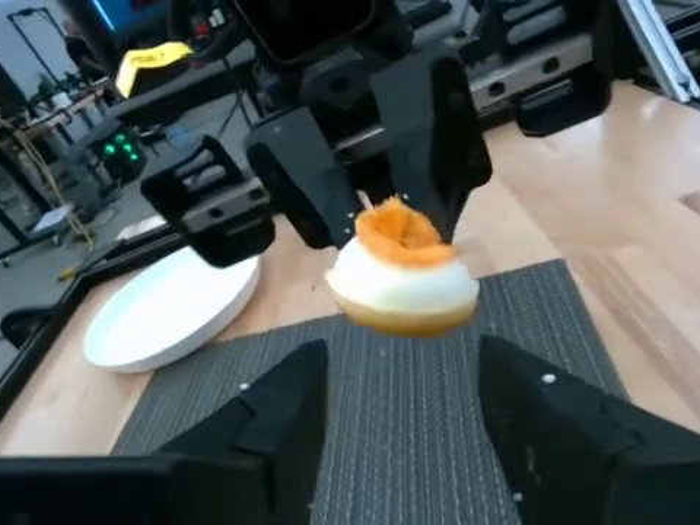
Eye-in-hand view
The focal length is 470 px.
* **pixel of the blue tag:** Not in frame.
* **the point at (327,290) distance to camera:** 42.6 centimeters.
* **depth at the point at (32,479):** 3.5 centimeters.
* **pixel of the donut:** (403,285)
